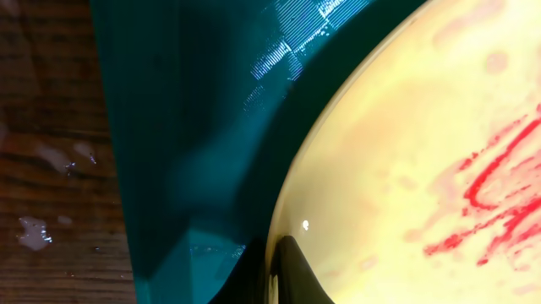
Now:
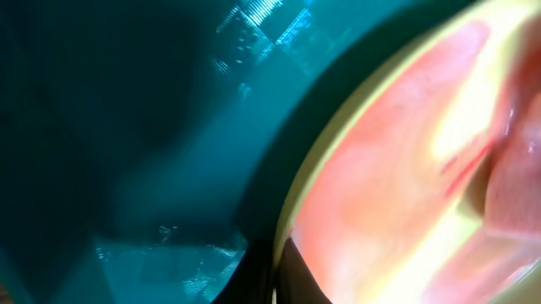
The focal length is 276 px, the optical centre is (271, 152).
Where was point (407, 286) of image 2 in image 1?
out of view
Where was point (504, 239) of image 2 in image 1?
out of view
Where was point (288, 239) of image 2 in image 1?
on the gripper
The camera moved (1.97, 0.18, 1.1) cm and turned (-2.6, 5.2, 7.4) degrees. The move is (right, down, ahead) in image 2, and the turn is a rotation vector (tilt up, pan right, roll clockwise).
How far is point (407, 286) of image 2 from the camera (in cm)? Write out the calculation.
Match in image 1: out of view, so can't triangulate
Depth ≈ 12.6 cm
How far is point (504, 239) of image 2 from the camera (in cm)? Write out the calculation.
Match in image 1: out of view, so can't triangulate
Depth ≈ 13.4 cm
